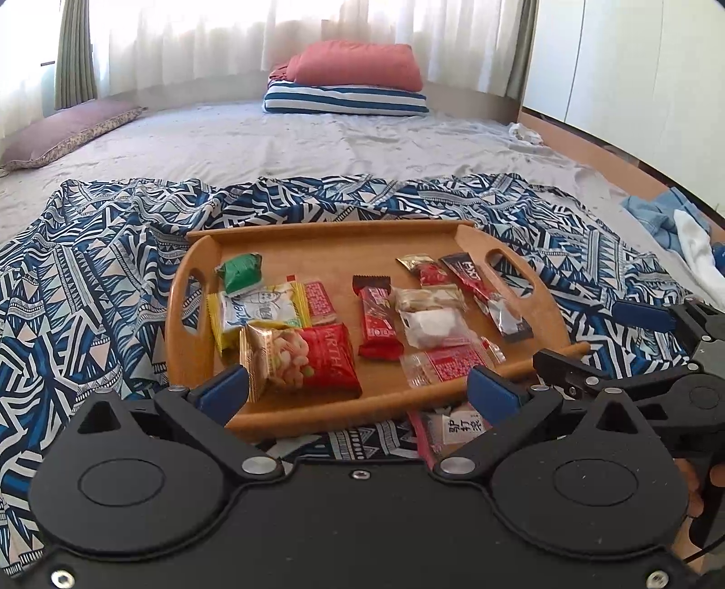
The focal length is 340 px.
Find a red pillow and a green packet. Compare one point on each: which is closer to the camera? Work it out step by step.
Red pillow: pixel (326, 62), depth: about 106.9 cm
Green packet: pixel (240, 272), depth: about 28.5 cm
Compare the depths: 28.5 < 106.9
Answer: green packet
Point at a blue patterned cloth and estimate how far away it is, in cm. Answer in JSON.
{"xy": [86, 279], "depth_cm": 29.8}
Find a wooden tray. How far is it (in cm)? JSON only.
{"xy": [331, 252], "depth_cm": 37.4}
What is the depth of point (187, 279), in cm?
27.0
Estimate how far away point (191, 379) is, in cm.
20.8
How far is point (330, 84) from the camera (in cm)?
110.4
